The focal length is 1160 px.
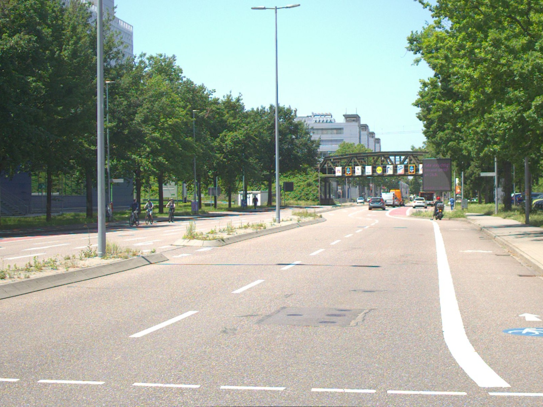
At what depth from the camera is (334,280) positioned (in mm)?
21691

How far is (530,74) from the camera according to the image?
3519 cm

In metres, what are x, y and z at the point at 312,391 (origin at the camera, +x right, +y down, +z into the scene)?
(0.32, 1.48, 9.19)

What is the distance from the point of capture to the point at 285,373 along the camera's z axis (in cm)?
1012

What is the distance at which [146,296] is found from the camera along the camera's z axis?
17746 mm

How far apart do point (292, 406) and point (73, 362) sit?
9.19ft

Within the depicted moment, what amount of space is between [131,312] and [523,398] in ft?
24.2

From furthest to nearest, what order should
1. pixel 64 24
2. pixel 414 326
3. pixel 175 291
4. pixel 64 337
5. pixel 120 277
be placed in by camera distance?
1. pixel 64 24
2. pixel 120 277
3. pixel 175 291
4. pixel 414 326
5. pixel 64 337

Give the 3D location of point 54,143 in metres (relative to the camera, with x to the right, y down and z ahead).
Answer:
(-14.46, -3.99, 77.53)

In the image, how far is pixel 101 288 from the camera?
18.9 m

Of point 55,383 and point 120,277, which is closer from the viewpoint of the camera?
point 55,383

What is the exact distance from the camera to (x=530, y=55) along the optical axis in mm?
36719

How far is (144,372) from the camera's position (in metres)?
9.96

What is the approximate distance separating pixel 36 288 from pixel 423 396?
33.2ft

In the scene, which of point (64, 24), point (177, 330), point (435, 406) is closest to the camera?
point (435, 406)

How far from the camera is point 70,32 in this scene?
72665mm

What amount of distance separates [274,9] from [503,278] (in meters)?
34.0

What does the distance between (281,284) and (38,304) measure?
555cm

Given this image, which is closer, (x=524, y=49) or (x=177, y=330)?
(x=177, y=330)

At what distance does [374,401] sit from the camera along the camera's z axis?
877 cm

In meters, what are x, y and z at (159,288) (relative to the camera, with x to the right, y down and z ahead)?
(-1.85, 1.40, 19.17)

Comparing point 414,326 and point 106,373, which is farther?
point 414,326

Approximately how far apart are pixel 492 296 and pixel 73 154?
62361mm
